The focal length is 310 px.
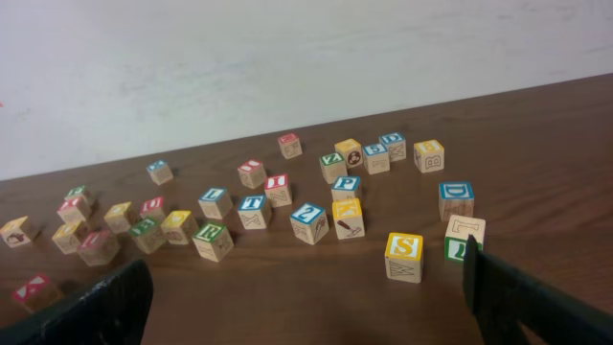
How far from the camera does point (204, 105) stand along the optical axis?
0.62 meters

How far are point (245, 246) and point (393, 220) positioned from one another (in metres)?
0.17

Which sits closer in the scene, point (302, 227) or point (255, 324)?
point (255, 324)

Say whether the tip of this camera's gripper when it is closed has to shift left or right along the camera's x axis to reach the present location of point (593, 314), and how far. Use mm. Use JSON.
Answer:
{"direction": "right", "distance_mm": 57}

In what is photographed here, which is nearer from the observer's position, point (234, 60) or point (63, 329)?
point (63, 329)

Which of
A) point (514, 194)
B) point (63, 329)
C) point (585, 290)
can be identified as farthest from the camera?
point (514, 194)

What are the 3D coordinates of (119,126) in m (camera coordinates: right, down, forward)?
(-0.388, -0.095, 0.650)

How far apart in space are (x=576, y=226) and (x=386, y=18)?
1.327 feet

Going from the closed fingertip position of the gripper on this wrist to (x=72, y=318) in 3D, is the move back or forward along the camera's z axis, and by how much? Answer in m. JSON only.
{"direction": "back", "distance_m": 0.033}

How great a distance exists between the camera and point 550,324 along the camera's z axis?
0.07 m

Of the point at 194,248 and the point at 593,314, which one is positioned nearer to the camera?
the point at 593,314

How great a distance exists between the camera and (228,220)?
16.30 inches

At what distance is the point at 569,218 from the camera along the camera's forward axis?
30.2 centimetres

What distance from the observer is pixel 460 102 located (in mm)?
578

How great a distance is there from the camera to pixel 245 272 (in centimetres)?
33.0

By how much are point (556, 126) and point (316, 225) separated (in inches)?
15.32

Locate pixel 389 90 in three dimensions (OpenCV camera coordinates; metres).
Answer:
(0.161, -0.152, 0.584)

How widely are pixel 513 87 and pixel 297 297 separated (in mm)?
555

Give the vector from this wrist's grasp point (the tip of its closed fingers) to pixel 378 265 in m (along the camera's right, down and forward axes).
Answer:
(0.073, 0.057, 0.207)

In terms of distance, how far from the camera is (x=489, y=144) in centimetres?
44.0

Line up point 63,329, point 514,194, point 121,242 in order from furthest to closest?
point 121,242, point 514,194, point 63,329

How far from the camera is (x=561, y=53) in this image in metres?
0.54

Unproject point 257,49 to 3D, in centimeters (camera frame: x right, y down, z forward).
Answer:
(-8.4, -21.9, 55.8)

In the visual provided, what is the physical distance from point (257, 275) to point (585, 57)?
658 millimetres

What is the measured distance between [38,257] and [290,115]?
45.6cm

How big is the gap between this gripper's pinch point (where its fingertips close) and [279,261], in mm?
249

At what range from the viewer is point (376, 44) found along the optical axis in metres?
0.54
